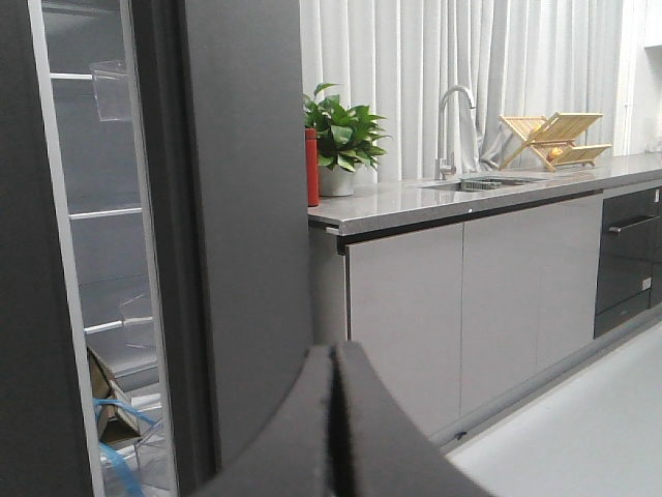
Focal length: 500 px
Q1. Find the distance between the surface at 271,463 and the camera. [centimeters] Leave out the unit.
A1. 6.9

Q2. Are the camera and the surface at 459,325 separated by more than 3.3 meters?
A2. No.

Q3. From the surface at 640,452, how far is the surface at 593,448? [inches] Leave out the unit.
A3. 8.6

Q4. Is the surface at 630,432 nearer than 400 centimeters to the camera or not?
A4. Yes.

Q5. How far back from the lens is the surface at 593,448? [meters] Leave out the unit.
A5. 1.863

